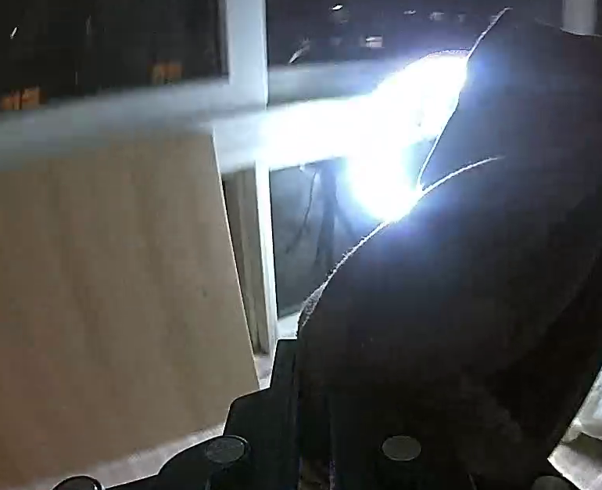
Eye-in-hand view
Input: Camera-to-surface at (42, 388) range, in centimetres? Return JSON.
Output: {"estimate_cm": 56.7}
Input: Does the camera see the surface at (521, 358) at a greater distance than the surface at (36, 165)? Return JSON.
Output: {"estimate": false}
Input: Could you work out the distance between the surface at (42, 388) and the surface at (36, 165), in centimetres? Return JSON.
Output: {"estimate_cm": 29.7}
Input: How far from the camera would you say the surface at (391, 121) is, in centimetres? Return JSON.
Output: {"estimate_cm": 72.3}
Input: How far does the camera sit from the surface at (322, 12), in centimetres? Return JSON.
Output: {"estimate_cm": 66.3}
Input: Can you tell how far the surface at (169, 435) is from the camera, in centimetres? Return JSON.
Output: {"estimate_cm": 65.4}
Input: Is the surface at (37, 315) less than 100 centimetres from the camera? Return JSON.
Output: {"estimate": true}
